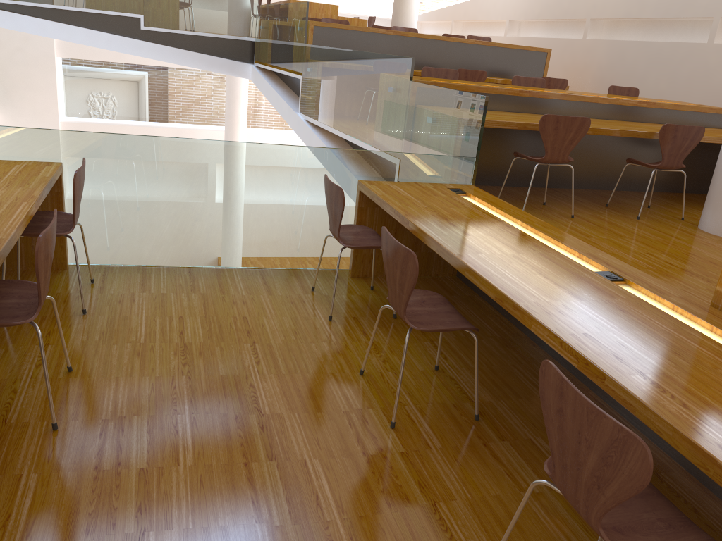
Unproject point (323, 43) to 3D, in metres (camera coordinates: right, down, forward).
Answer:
(-0.43, -2.62, 7.20)

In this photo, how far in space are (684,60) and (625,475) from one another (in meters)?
7.02

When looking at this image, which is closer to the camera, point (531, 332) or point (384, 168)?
point (531, 332)

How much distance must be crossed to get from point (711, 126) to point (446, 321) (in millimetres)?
4593

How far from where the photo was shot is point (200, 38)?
369 inches

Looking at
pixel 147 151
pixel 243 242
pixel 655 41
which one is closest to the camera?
pixel 147 151

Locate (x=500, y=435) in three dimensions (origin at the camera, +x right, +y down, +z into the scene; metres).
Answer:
(0.54, 0.64, 2.41)

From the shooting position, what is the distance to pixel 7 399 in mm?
2307

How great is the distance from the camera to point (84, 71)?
42.7ft

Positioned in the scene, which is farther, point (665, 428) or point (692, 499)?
point (692, 499)

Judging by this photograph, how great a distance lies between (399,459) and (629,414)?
3.47 feet

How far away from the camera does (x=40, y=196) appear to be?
2.75m

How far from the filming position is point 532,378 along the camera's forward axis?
2875 mm

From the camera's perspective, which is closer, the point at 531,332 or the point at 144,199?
the point at 531,332

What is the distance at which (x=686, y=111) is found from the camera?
558cm

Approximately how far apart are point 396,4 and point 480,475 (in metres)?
9.41

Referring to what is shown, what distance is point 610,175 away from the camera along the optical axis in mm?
5520

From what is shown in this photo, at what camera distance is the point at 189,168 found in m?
3.57

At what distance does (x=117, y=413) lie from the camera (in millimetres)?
2298

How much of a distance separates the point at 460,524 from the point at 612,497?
73 centimetres

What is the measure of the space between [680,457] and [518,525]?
32.0 inches

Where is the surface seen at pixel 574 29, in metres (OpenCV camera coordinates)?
(3.11, -3.52, 9.13)

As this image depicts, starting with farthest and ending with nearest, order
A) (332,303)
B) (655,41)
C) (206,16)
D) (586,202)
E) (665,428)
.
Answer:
(206,16) → (655,41) → (586,202) → (332,303) → (665,428)
